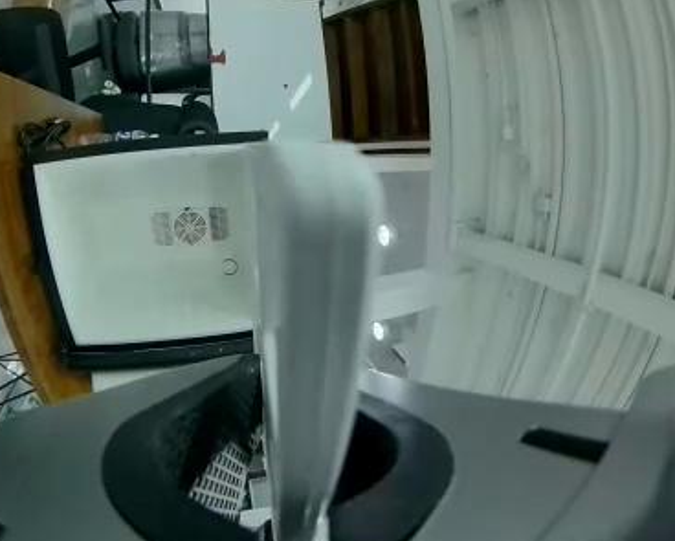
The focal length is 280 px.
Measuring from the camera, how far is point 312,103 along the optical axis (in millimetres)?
1733

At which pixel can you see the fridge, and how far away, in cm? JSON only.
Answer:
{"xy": [149, 257], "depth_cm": 57.6}

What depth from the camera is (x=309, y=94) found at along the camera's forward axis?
1.700m

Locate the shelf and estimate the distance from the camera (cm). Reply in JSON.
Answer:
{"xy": [376, 77], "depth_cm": 200.2}

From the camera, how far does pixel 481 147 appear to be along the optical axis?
5.601ft

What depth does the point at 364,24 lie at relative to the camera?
74.24 inches

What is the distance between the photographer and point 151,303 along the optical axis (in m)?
0.616

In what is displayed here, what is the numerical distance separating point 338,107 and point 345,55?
46.2 centimetres

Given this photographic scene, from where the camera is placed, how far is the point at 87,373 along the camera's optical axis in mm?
401

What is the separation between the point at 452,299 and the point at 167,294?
1980mm

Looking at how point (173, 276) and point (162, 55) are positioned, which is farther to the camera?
point (162, 55)

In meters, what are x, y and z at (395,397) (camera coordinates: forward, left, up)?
(0.083, -0.018, -0.038)

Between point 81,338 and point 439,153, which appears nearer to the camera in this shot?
point 81,338

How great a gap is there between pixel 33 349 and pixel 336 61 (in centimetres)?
274.8

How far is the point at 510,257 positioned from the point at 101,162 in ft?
6.307

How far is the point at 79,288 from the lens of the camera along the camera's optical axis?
415 millimetres

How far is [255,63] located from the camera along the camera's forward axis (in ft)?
4.850

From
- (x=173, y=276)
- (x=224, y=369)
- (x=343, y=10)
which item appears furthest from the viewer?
(x=343, y=10)

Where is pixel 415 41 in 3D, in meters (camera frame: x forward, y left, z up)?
(1.684, -0.678, 1.663)
